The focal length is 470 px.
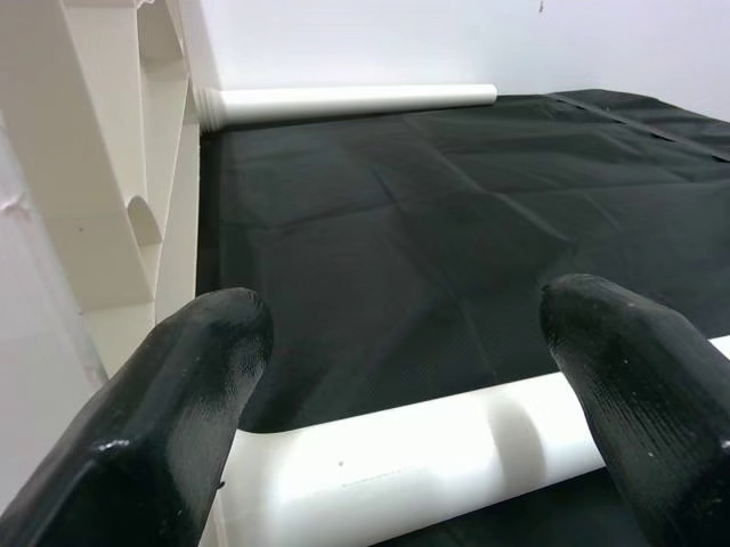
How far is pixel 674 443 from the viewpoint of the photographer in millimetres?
62

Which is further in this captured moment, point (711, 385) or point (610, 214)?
point (610, 214)

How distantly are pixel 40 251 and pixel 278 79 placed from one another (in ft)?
1.736

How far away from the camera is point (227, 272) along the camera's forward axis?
0.277m

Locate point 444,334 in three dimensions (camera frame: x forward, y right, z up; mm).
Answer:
(219, 36, -29)

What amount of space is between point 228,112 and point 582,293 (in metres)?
0.495

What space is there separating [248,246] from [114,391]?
0.808 ft

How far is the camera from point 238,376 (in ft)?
0.263

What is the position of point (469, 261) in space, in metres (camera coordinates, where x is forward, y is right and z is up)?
(0.274, 0.060, 0.006)

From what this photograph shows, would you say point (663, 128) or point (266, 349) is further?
point (663, 128)

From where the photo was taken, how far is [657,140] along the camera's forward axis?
1.553 ft

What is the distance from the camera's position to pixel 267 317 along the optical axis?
3.72 inches

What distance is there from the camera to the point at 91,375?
88 millimetres

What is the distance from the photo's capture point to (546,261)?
0.272 m

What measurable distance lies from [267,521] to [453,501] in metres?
0.051

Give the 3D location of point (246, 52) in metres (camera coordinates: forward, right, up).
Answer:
(0.530, -0.141, 0.254)

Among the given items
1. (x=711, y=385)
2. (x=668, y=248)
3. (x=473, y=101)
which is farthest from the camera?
(x=473, y=101)

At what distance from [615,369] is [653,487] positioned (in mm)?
17

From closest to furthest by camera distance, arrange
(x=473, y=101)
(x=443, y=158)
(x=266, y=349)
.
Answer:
(x=266, y=349) < (x=443, y=158) < (x=473, y=101)

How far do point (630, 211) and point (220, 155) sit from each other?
0.356m

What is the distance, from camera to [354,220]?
32.5cm

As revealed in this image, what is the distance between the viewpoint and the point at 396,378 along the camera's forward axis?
0.196 meters
